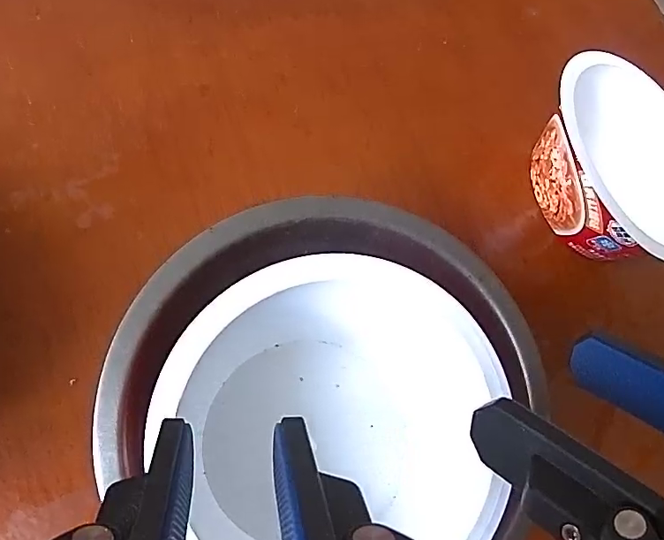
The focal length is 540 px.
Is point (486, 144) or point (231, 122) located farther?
point (486, 144)

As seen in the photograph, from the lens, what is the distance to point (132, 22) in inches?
8.86

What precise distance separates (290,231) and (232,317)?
0.123 ft

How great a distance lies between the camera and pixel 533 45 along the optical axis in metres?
0.297

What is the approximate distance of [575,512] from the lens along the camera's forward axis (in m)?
0.091

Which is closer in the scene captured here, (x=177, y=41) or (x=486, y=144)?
(x=177, y=41)

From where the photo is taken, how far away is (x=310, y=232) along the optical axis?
0.169m

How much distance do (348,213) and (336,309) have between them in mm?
31

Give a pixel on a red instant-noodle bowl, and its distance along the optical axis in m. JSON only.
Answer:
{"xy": [633, 155], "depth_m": 0.266}

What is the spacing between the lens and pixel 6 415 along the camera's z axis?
162mm

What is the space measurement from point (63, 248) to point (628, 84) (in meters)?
0.278

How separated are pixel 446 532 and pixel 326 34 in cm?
22.4

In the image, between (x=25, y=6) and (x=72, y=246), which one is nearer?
(x=72, y=246)

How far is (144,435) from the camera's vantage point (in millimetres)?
137

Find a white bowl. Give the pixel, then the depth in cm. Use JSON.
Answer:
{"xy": [350, 412], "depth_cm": 18.6}

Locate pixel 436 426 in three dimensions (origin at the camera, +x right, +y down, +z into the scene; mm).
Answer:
(37, 52, 177)

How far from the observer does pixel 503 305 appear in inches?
7.09

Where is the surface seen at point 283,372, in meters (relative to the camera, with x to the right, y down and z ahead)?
(-0.016, 0.035, 0.185)

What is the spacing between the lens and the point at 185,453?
0.346 feet

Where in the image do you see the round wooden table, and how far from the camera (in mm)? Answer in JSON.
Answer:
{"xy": [200, 49], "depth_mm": 230}

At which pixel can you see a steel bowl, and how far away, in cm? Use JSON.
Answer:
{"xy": [121, 350], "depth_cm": 14.1}
